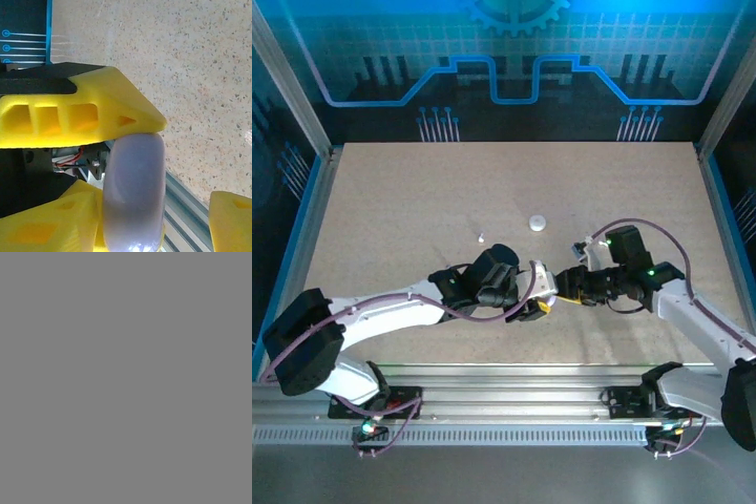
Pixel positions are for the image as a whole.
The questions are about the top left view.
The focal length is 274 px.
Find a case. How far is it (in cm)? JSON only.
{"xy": [134, 197], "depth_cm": 8.8}
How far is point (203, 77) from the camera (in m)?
0.258
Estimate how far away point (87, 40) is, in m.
0.474
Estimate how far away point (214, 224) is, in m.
0.086
